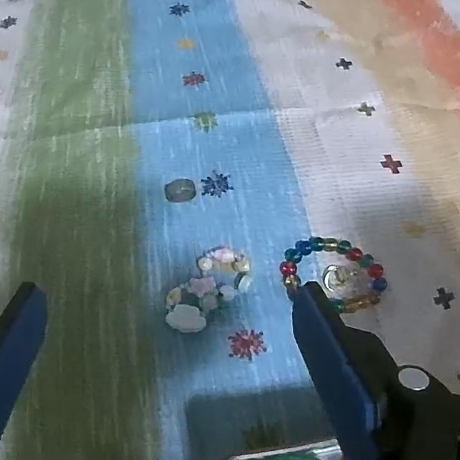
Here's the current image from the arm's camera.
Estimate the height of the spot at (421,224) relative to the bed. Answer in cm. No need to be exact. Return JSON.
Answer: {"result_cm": 0}
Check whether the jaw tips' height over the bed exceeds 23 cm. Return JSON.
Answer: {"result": false}
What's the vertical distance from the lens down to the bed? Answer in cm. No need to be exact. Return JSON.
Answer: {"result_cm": 25}
